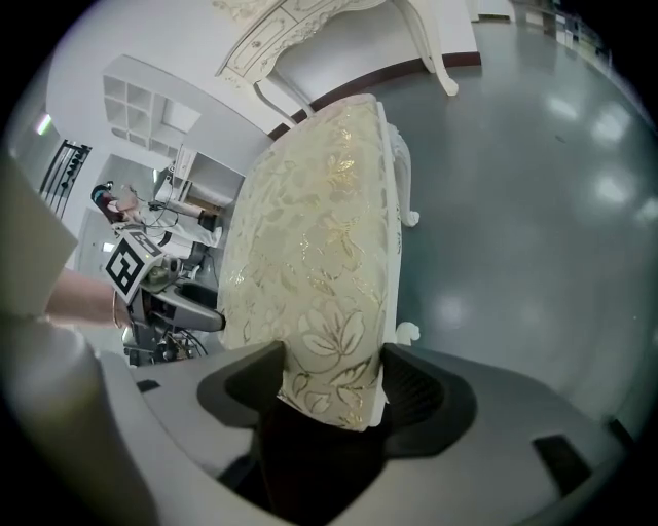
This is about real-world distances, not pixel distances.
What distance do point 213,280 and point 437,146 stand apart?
2.349m

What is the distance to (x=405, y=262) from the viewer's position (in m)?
0.450

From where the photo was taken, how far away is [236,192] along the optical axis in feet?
5.896

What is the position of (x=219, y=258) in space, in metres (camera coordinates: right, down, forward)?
(-1.333, -0.093, 1.660)

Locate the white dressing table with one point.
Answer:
[299, 27]

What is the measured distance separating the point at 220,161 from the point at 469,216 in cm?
176.6

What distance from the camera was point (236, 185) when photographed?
1.770 metres

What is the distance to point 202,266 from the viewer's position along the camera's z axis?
2.150 m

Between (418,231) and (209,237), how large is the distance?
223.7 centimetres

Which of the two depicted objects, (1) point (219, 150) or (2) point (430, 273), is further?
(1) point (219, 150)

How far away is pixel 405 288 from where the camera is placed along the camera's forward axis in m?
0.435

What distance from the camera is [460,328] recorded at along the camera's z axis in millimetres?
318

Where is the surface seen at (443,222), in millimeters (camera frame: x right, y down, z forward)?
(356, -135, 403)

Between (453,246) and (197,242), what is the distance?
292.2 centimetres

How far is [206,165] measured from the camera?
53.45 inches

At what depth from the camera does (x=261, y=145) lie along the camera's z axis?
4.496 feet

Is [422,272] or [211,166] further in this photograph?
[211,166]
